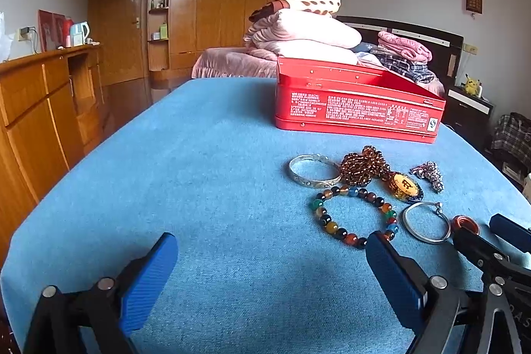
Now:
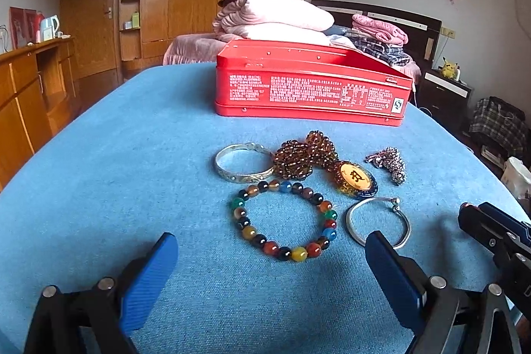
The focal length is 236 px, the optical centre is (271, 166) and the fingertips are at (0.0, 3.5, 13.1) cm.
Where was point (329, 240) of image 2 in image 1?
[394, 233]
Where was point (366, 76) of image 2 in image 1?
[407, 98]
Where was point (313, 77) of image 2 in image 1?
[364, 98]
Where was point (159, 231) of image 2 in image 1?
[249, 227]
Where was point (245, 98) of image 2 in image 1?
[304, 114]
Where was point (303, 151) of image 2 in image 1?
[364, 162]
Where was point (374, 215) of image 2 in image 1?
[422, 216]
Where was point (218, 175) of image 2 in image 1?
[293, 181]
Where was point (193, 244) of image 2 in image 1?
[285, 236]
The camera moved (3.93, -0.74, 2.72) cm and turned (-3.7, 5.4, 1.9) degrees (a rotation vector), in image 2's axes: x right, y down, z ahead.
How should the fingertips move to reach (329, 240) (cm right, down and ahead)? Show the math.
Match in image 1: (394, 233)
Lens distortion: too large to triangulate
Estimated depth ~ 12.3 cm
Right of the camera ~ 3.2 cm
Down from the camera ~ 4.1 cm
Offset = (right, down, depth) - fingertips = (3.2, 4.1, 12.3) - (0.0, 3.5, 13.1) = (3.2, 0.6, -0.8) cm
Would the fingertips close on that exact spot? maybe
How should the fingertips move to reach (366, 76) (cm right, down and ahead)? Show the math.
Match in image 1: (407, 98)
Lens distortion: too large to triangulate
Estimated depth ~ 24.0 cm
Right of the camera ~ 10.8 cm
Down from the camera ~ -10.3 cm
Offset = (right, down, depth) - fingertips = (10.8, -10.3, 24.0) - (0.0, 3.5, 13.1) = (10.8, -13.8, 10.9) cm
Would the fingertips close on that exact spot? no
